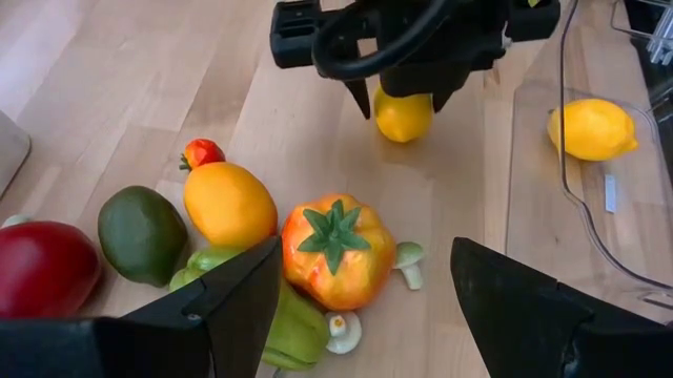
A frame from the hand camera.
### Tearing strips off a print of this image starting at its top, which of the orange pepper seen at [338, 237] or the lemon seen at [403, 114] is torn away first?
The lemon.

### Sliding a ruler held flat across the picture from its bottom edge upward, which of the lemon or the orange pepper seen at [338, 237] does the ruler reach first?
The orange pepper.

